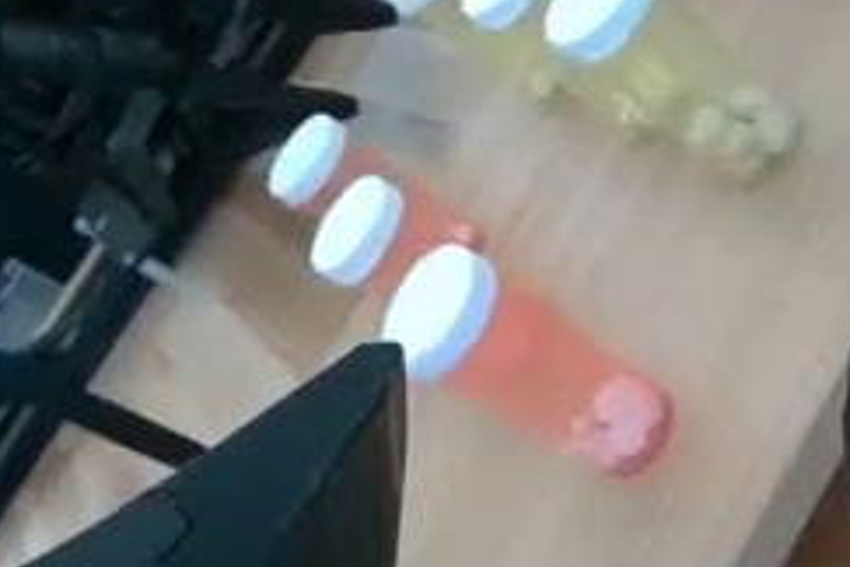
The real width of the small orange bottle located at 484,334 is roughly 24 mm.
